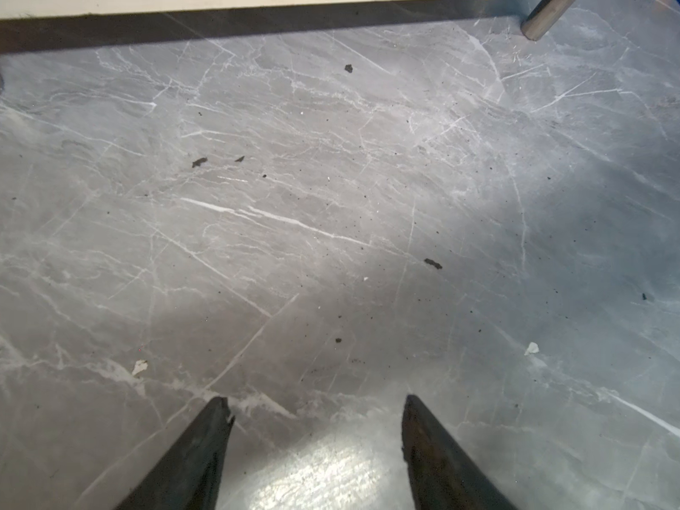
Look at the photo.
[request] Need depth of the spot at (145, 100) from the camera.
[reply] 0.177 m
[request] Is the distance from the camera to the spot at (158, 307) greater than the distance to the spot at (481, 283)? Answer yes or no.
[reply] No
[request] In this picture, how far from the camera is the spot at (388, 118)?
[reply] 0.230 m
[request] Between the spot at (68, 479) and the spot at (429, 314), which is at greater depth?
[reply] The spot at (429, 314)
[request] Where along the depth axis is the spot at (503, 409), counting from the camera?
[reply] 0.196 m
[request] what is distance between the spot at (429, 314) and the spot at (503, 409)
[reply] 0.072 m
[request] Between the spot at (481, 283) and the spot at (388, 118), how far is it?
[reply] 0.137 m
